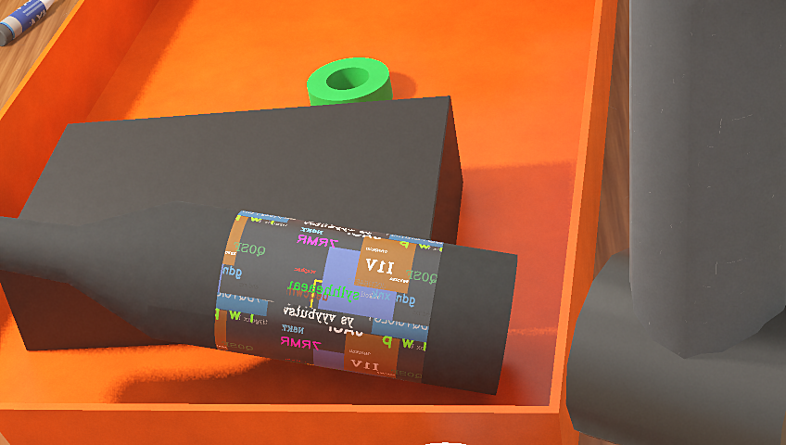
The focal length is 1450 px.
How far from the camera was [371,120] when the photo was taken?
0.907 m

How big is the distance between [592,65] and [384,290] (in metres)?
0.255

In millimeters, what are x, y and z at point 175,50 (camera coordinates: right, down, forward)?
(-176, -139, 1174)

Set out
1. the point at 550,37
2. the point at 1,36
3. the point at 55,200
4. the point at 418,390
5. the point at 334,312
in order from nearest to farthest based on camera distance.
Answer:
the point at 334,312, the point at 418,390, the point at 55,200, the point at 550,37, the point at 1,36

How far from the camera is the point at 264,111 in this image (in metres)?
0.936

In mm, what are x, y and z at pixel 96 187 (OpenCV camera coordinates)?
(-182, -21, 891)

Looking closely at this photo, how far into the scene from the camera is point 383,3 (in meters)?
1.187

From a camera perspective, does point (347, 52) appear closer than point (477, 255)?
No

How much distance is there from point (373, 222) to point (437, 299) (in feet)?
0.309

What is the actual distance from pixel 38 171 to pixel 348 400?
34.5 centimetres

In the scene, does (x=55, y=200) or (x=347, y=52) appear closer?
(x=55, y=200)

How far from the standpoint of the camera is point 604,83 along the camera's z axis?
98.6cm

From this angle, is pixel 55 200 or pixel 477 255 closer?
pixel 477 255

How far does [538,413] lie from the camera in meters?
0.667

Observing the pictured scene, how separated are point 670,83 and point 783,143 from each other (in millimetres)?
41

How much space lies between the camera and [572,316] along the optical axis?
73.6cm

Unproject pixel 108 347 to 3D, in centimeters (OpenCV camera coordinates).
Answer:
(-17.1, 7.5, 87.0)

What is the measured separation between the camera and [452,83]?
3.492 ft

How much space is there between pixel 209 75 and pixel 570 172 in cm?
32.7

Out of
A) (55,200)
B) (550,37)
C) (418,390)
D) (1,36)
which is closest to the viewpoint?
(418,390)

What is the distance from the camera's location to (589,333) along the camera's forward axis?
19.65 inches

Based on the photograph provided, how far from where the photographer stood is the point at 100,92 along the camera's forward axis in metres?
1.131

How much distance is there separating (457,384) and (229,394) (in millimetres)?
142
